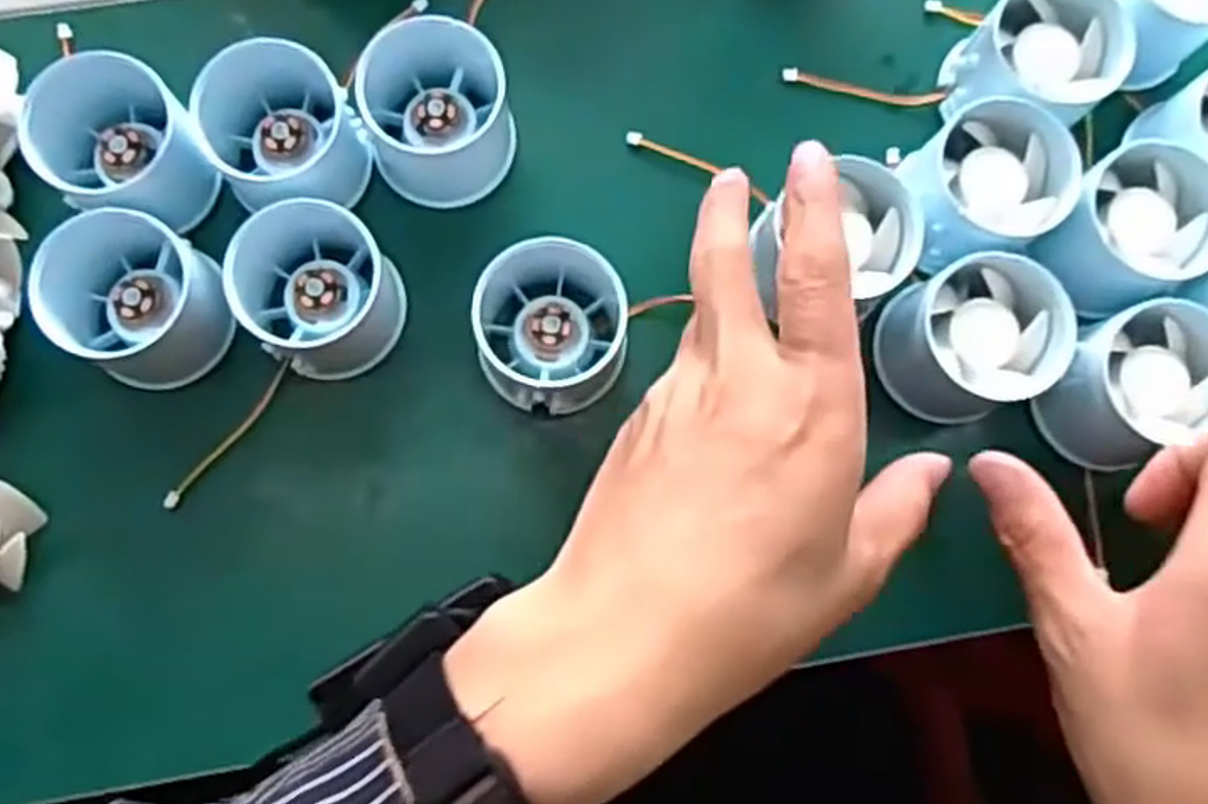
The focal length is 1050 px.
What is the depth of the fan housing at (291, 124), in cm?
38.2
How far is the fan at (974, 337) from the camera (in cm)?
37.7
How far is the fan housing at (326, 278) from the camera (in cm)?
37.4
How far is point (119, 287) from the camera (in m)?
0.344
